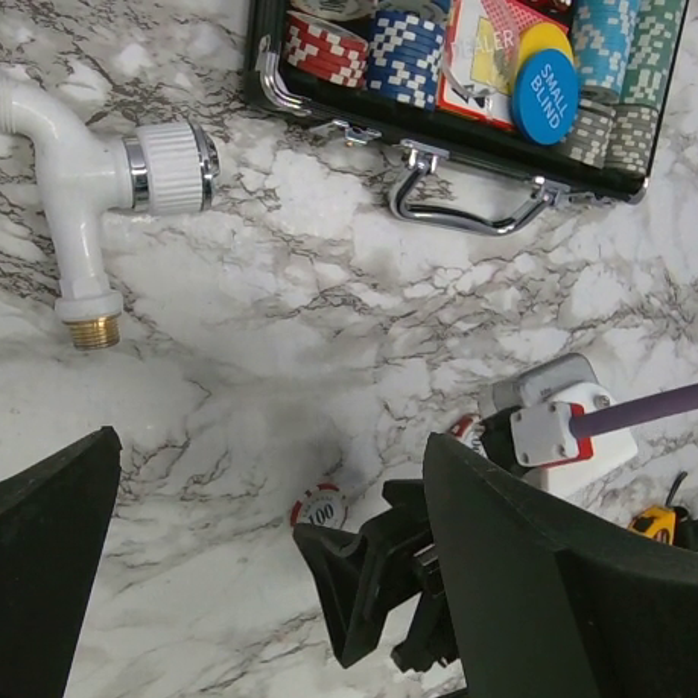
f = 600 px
Q1. Does the TCP fall short of the white plastic tap fitting @ (158, 171) after 23 centimetres along its heading?
A1. no

Q2. How far is the white plastic tap fitting @ (158, 171) displaced sideways from the gripper fingers? Give it in cm.
A2. The TCP must translate sideways to align with the white plastic tap fitting @ (158, 171), by 4.9 centimetres left.

Q3. Test item: indicate whether the blue disc @ (546, 84) is located left or right of the gripper.
A3. Compared with the jaws, the blue disc @ (546, 84) is off to the right.

Q4. I need the approach-axis distance from the fingertips to the yellow disc @ (543, 37). Give it in cm.
A4. Looking down the gripper's axis, the fingertips are behind the yellow disc @ (543, 37) by 27.3 centimetres.

Q5. Moving forward 40 centimetres along where it's aimed, does the hand stay short of the blue disc @ (546, 84)?
A5. no

Q6. Is the yellow disc @ (543, 37) sitting left or right of the fingertips?
A6. The yellow disc @ (543, 37) lies to the gripper's right.

